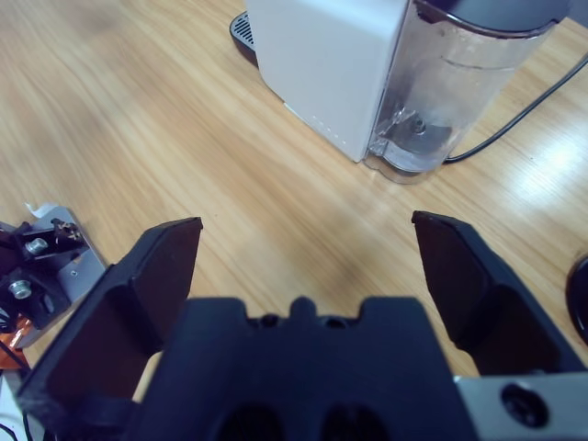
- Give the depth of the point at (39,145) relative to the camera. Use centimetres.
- 33.7 centimetres from the camera.
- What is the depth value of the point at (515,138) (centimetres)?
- Roughly 31.1 centimetres from the viewpoint.
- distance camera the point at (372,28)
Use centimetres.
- 17.9 centimetres, roughly.
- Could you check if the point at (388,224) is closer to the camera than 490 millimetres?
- yes
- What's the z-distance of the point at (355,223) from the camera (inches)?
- Depth: 11.2 inches.
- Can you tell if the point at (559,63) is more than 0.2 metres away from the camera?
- yes
